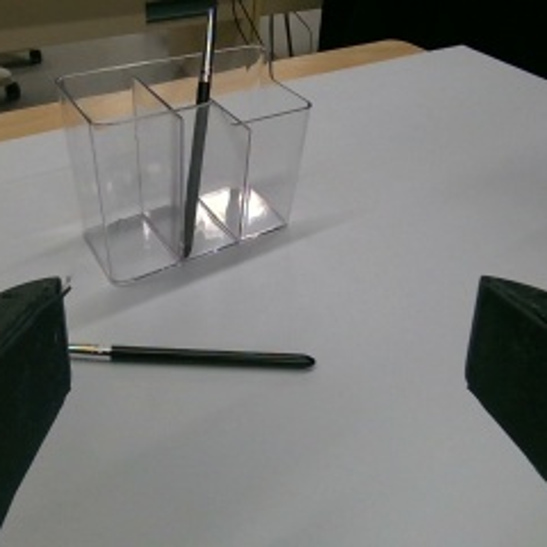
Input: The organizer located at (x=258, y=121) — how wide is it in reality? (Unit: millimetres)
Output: 128 mm
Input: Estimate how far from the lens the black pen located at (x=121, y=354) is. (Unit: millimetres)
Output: 247 mm
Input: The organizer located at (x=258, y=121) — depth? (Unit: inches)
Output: 10.3 in
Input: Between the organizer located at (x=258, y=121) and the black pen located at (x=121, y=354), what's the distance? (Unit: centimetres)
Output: 14.0 cm
